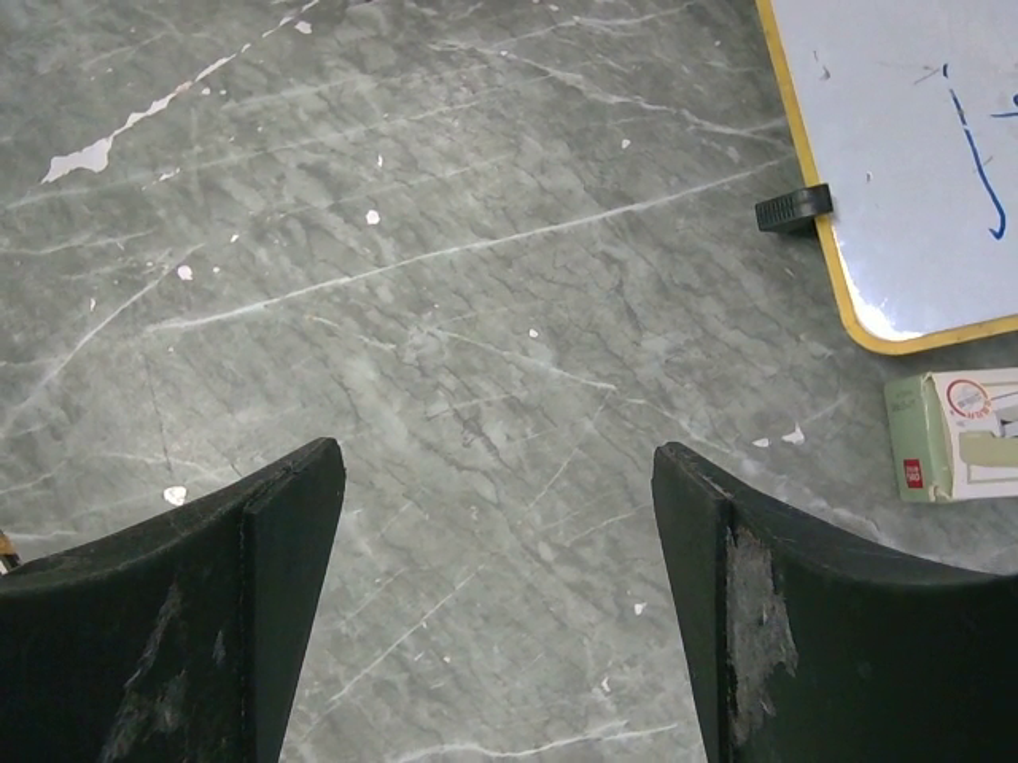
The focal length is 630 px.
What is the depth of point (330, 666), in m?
0.275
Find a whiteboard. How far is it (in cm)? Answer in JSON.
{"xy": [907, 83], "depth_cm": 26.4}
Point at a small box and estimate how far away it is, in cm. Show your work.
Position in the image: (951, 420)
Endpoints: (950, 372), (959, 499)
Size in pixels = √((959 − 950)² + (499 − 372)²) = 127 px
True size ≈ 5.2 cm
Distance = focal length × true size ÷ size in pixels = 630 × 5.2 ÷ 127 = 25.8 cm
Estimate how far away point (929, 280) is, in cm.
25.8
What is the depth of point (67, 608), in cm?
5.6
